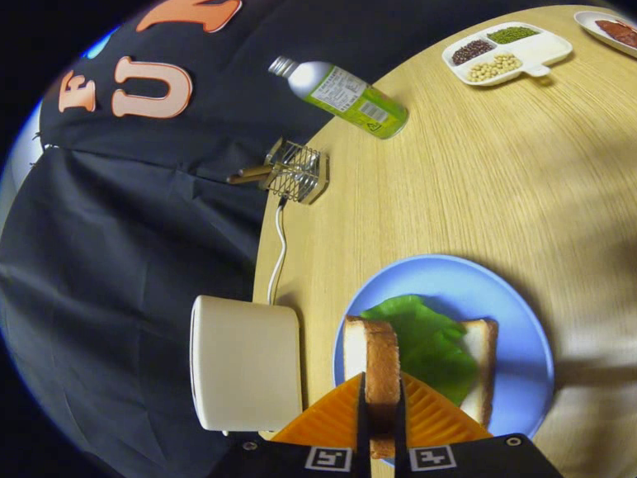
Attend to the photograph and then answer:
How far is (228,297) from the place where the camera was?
92.8 cm

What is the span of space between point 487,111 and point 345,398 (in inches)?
12.00

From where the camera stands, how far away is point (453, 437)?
6.0cm

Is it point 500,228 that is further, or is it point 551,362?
point 500,228

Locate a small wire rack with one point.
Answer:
(295, 171)

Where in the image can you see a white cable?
[283,243]

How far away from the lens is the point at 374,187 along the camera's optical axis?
13.56 inches

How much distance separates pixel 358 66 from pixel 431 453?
67.2cm

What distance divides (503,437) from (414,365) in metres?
0.105

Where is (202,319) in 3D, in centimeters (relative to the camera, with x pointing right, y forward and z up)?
(-15.5, 31.5, -11.1)

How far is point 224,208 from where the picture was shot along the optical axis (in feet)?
3.473

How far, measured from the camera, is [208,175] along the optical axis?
3.263 ft

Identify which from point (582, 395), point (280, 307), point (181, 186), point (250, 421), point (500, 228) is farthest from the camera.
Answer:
point (181, 186)

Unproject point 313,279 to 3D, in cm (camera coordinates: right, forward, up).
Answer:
(-1.0, 41.9, -7.1)

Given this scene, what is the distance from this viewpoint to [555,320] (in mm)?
117

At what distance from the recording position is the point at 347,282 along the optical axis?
33.5cm

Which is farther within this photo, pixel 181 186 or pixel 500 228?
pixel 181 186

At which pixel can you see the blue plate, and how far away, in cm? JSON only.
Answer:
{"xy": [507, 305], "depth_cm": 13.8}

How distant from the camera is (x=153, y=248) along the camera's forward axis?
87.2 centimetres

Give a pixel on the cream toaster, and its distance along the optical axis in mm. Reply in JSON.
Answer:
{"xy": [243, 362], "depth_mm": 314}

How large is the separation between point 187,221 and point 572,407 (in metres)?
1.167

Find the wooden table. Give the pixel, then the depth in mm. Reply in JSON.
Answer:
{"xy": [507, 180], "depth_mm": 179}

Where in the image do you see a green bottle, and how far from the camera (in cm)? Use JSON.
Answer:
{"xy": [342, 97], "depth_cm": 28.3}
